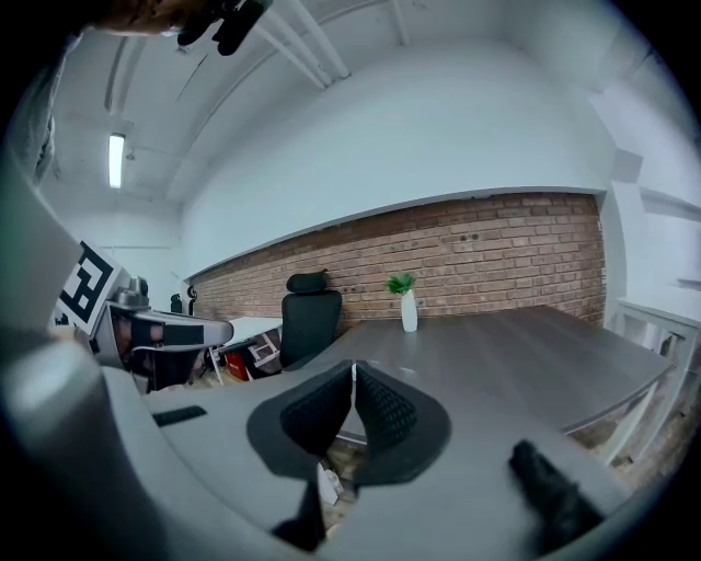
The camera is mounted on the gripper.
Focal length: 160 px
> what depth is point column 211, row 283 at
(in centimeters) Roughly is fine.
210
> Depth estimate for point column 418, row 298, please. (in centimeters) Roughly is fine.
97
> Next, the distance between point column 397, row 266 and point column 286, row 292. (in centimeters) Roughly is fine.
97
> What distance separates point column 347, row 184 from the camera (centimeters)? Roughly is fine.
97
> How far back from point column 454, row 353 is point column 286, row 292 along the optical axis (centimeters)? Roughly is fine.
91
